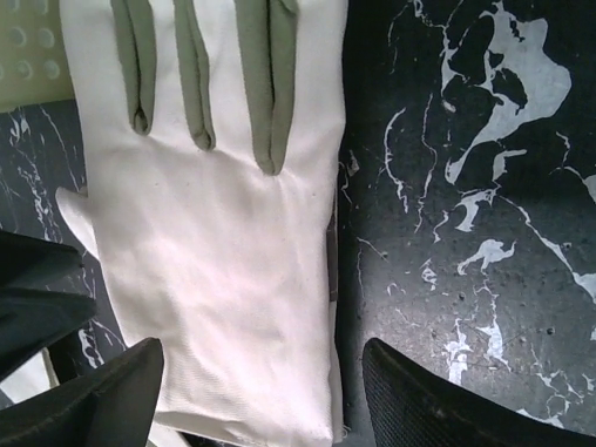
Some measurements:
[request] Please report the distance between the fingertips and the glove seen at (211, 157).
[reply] Around 9.8 centimetres to the glove seen at (211, 157).
